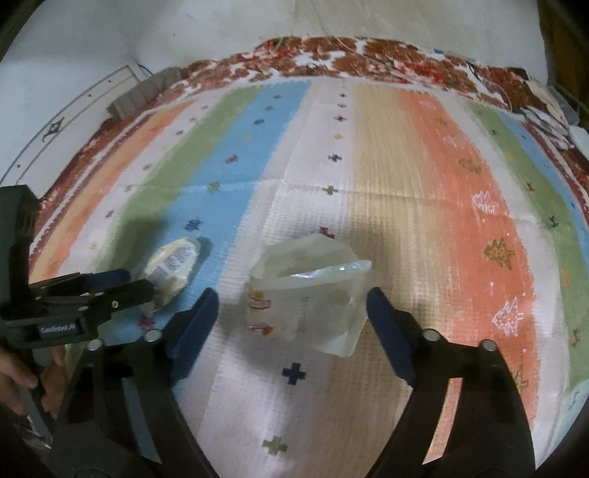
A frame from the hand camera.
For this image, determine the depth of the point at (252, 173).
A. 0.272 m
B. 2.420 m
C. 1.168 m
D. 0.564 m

A. 0.272 m

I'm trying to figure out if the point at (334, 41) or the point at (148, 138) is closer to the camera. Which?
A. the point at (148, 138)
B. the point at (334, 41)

A. the point at (148, 138)

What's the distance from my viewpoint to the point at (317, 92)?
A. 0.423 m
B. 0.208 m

A. 0.423 m

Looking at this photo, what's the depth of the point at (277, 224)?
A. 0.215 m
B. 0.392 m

A. 0.215 m

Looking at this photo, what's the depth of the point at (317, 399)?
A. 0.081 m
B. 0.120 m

B. 0.120 m

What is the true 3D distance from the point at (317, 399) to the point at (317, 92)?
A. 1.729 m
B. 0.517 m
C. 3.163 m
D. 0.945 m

B. 0.517 m

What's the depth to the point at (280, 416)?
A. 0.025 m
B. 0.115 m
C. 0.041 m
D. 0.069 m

B. 0.115 m

